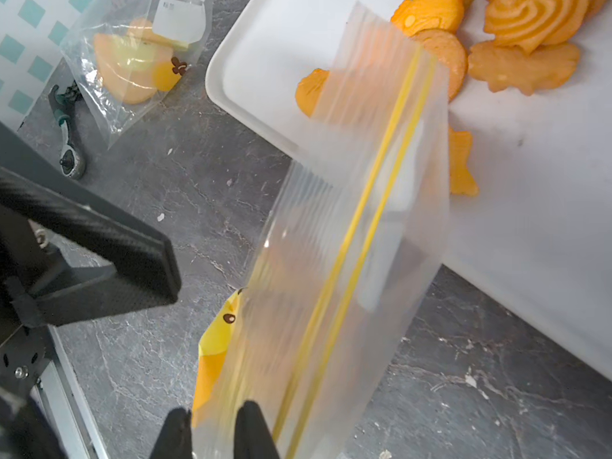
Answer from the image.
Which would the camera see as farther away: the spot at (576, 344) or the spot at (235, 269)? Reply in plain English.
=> The spot at (235, 269) lies farther out.
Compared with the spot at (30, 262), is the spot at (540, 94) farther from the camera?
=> Yes.
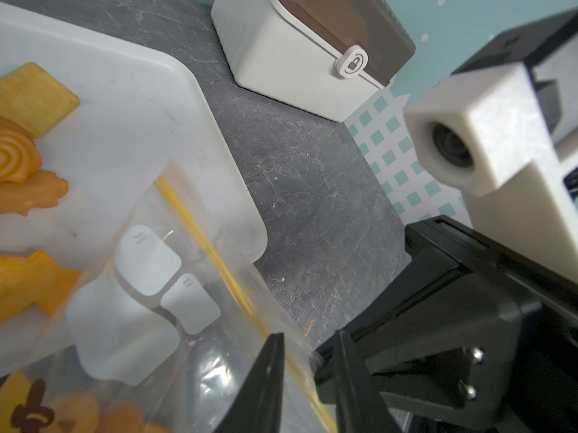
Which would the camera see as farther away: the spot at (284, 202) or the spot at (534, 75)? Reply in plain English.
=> The spot at (284, 202) lies farther out.
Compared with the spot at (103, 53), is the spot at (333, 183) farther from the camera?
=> Yes.
